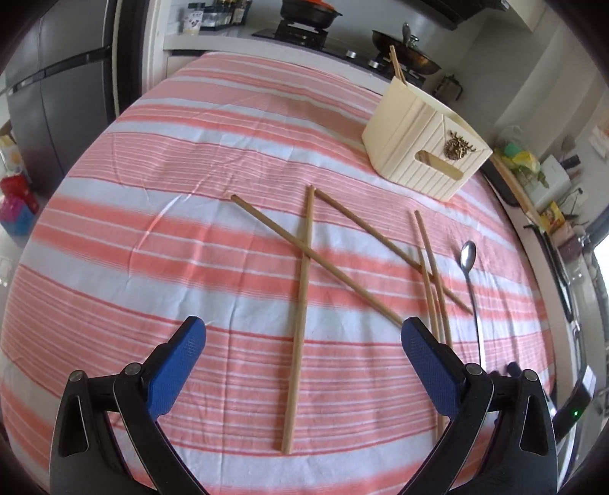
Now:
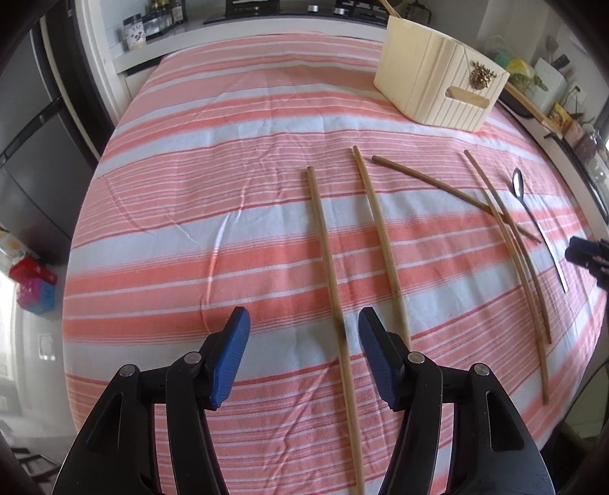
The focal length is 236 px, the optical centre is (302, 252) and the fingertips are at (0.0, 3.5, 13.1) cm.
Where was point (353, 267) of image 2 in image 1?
[252, 263]
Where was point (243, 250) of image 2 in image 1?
[178, 222]
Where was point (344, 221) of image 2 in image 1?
[263, 228]
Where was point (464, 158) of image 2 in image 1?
[412, 217]
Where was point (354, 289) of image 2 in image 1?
[244, 280]
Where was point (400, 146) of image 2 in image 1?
[350, 190]
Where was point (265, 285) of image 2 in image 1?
[181, 251]
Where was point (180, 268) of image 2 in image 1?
[132, 218]
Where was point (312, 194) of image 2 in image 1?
[247, 200]
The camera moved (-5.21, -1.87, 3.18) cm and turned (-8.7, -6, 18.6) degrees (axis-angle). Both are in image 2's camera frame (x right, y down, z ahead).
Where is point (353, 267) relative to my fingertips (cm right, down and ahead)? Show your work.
Match in image 1: (252, 263)
Lens distortion: small
Corrected for the turn = (252, 263) rotated by (8.7, 6, -18.6) degrees = (277, 239)
Parallax in x = 277 - 353 = -76 px
Pixels from centre = 277 - 302 = -25 px
Depth = (focal length × move right - pixels from centre × move ahead) / parallax = (236 × (-5.21) - (-25) × 3.18) / (-76) = (-1229.56 - (-79.5)) / (-76) = -1150.06 / (-76) = 15.1 cm
Right of the camera = (x - centre x) × depth / focal length = (353 - 302) × 15.1 / 236 = 3.3 cm
Down from the camera = (y - centre y) × depth / focal length = (267 - 252) × 15.1 / 236 = 1.0 cm
Offset = (right, down, depth) - fingertips = (3.3, 1.0, 15.1) - (0.0, 3.5, 13.1) = (3.3, -2.5, 2.0) cm
Would the fingertips close on that exact spot? no
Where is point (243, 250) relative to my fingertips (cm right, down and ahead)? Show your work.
Match in image 1: (178, 222)
Lens distortion: too large to triangulate
Depth by eye ≈ 14.6 cm
Right of the camera ≈ -3.8 cm
Down from the camera ≈ -0.1 cm
Offset = (right, down, depth) - fingertips = (-3.8, -0.1, 14.6) - (0.0, 3.5, 13.1) = (-3.8, -3.6, 1.5) cm
Would the fingertips close on that exact spot? no
